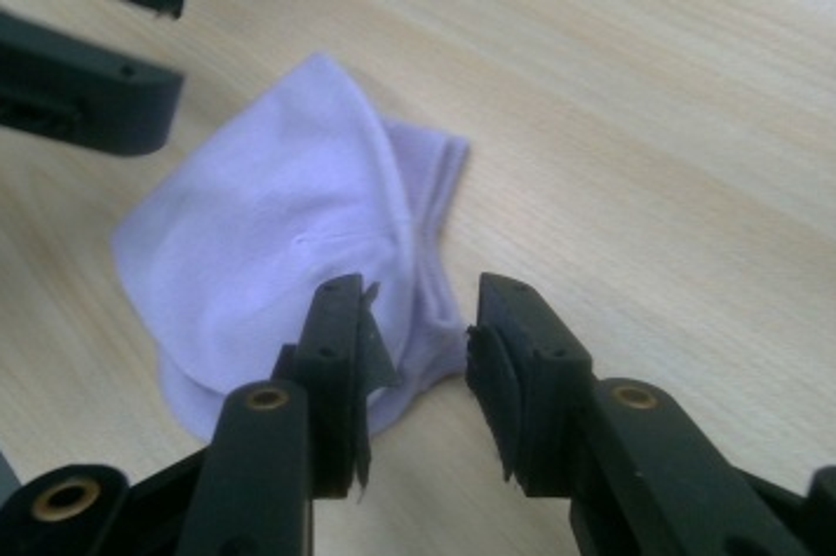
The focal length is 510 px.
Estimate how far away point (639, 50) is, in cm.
14.3
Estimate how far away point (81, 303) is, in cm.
16.9
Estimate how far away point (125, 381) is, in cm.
15.5
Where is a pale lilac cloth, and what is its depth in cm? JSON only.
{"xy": [304, 202], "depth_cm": 13.3}
